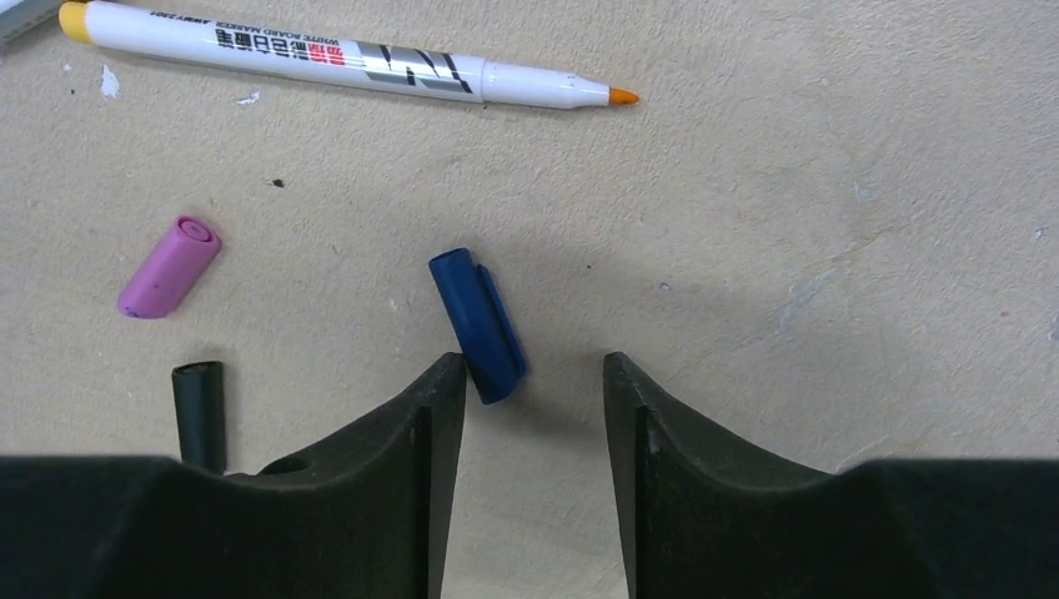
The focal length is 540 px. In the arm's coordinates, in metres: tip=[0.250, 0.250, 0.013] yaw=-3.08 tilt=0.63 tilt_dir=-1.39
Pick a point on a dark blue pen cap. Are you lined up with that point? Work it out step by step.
Dark blue pen cap: at (487, 340)
Where the gripper would land if lowered vertically: (534, 360)
Error right in the image ≈ -0.011 m
Error up in the image ≈ 0.010 m
Image right, in the arm's axes = (cos(yaw), sin(yaw)) = (cos(-3.08), sin(-3.08)) = (-0.998, -0.062)
Image up, in the arm's axes = (-sin(yaw), cos(yaw)) = (0.062, -0.998)
Move = error right × image right + error up × image up = -0.011 × (-0.998, -0.062) + 0.010 × (0.062, -0.998) = (0.012, -0.009) m
Target = tip + move = (0.250, 0.250) + (0.012, -0.009) = (0.262, 0.241) m
Length of the move = √(0.012² + (-0.009)²) = 0.015 m
Lined up (within 0.02 m)? 0.015 < 0.02, so yes
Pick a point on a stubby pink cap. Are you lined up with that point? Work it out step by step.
Stubby pink cap: at (185, 250)
Where the gripper would land if lowered vertically: (534, 360)
Error right in the image ≈ -0.090 m
Error up in the image ≈ 0.033 m
Image right, in the arm's axes = (cos(yaw), sin(yaw)) = (cos(-3.08), sin(-3.08)) = (-0.998, -0.062)
Image up, in the arm's axes = (-sin(yaw), cos(yaw)) = (0.062, -0.998)
Move = error right × image right + error up × image up = -0.090 × (-0.998, -0.062) + 0.033 × (0.062, -0.998) = (0.092, -0.027) m
Target = tip + move = (0.250, 0.250) + (0.092, -0.027) = (0.342, 0.223) m
Length of the move = √(0.092² + (-0.027)²) = 0.096 m
Lined up (within 0.02 m)? 0.096 ≥ 0.02, so no
